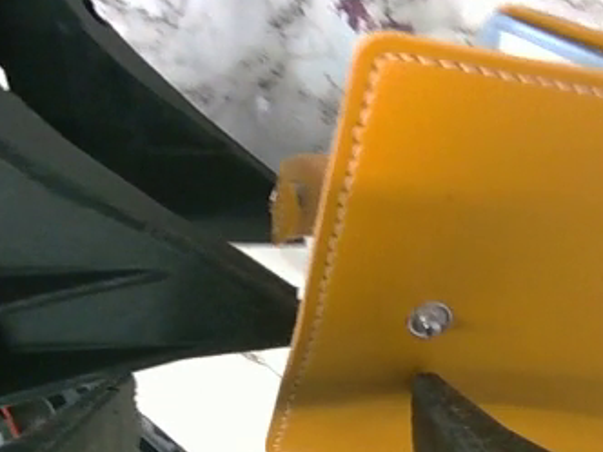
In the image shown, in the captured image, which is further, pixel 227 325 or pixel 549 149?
pixel 227 325

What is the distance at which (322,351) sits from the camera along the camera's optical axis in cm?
13.9

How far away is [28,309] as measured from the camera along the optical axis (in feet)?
0.493

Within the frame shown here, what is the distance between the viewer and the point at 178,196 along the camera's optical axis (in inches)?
7.98

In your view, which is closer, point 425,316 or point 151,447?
point 425,316

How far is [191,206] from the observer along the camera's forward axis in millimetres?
204

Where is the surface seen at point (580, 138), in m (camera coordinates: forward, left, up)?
(0.115, -0.044, 0.014)

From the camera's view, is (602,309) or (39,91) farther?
(39,91)

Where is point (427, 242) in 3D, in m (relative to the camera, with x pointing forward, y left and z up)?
(0.126, -0.022, -0.003)

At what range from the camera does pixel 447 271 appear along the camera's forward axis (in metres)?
0.129

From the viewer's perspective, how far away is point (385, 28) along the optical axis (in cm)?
18.5

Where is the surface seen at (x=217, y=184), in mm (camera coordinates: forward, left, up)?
(201, 24, 11)

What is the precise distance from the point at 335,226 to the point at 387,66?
2.9cm

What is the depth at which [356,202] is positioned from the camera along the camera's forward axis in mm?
123

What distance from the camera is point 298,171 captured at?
174 mm

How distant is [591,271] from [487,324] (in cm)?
2.1

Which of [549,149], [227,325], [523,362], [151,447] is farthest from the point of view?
[151,447]

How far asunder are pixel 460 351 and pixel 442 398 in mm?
17

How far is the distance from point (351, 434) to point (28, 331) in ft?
0.251

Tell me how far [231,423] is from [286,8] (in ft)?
0.552

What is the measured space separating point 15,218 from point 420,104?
0.279 ft

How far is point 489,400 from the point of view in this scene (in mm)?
145

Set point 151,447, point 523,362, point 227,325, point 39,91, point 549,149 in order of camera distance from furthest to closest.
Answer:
point 151,447
point 39,91
point 227,325
point 523,362
point 549,149
